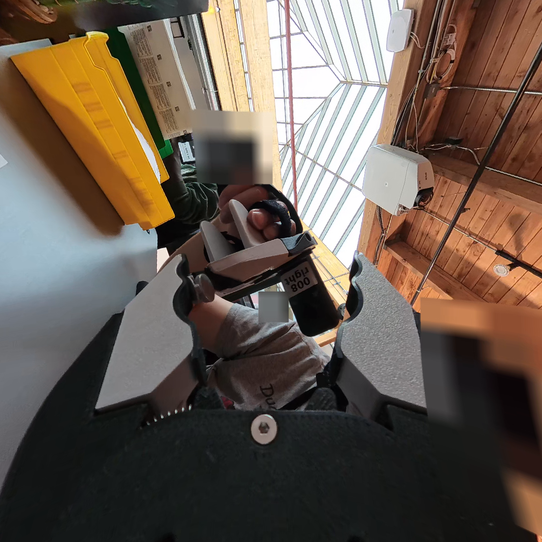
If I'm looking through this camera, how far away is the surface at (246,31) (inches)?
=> Approximately 192.8 in.
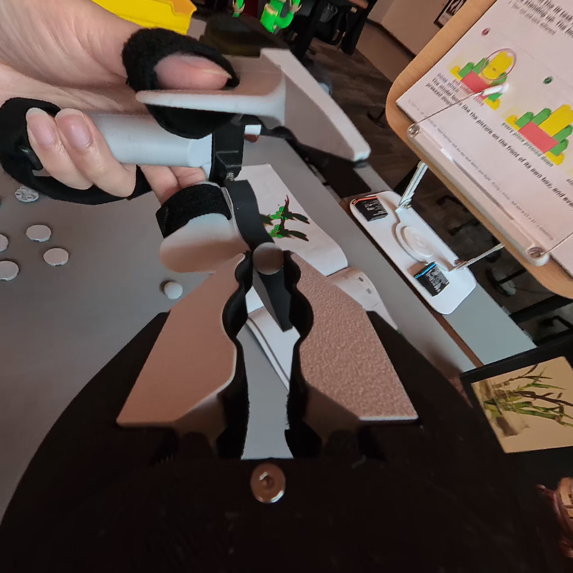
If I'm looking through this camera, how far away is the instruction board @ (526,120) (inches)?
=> Approximately 12.4 in.
